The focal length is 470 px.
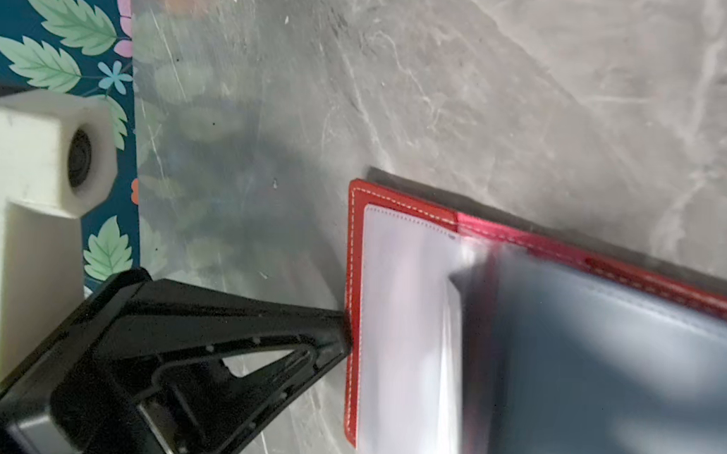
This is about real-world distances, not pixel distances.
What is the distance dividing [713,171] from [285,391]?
165mm

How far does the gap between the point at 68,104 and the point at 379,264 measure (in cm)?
10.5

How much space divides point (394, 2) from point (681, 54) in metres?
0.100

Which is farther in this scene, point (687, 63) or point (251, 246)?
point (251, 246)

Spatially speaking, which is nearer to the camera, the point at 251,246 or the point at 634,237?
the point at 634,237

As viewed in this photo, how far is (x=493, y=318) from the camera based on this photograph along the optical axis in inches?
4.89

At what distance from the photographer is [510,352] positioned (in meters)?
0.119

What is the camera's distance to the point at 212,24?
0.322 m

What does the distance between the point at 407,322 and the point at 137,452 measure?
0.344ft

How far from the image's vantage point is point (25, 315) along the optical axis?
0.171 metres

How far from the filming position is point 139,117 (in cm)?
54.7

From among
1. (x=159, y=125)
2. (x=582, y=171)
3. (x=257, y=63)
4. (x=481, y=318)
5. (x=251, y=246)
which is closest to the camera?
(x=582, y=171)

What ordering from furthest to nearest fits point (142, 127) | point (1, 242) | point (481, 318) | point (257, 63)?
point (142, 127)
point (257, 63)
point (1, 242)
point (481, 318)

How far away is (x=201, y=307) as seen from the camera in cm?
18.0

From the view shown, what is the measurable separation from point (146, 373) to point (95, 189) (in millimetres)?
60

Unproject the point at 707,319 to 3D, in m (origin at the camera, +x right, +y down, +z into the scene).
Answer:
(0.064, 0.016, 0.078)

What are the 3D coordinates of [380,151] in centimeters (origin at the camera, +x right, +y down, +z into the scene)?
(0.8, -2.5, 17.4)

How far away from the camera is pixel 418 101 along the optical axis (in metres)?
0.154

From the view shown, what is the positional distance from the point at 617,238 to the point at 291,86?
173mm

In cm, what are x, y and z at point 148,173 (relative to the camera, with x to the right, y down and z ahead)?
(-20.6, -4.9, 52.8)

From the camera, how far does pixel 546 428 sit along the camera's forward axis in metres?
0.110

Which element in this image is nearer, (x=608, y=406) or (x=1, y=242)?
(x=608, y=406)

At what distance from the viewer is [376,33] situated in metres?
0.172
